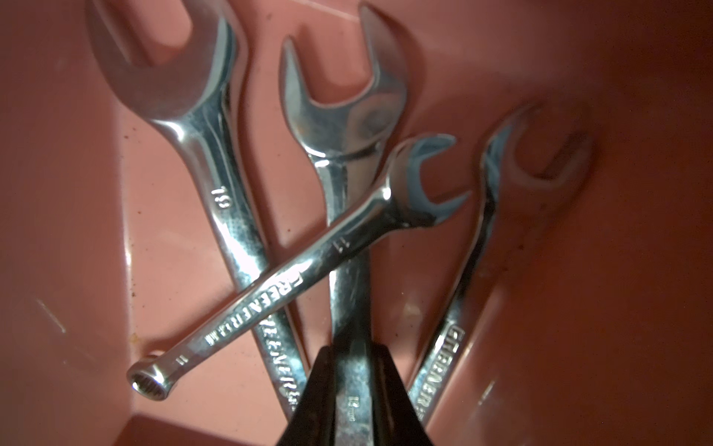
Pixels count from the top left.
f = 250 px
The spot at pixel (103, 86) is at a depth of 7.0 centimetres.
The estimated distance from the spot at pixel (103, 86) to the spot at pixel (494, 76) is 10.7 centimetres.
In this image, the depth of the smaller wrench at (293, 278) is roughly 8.0 centimetres.
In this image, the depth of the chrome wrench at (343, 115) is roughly 6.7 centimetres.
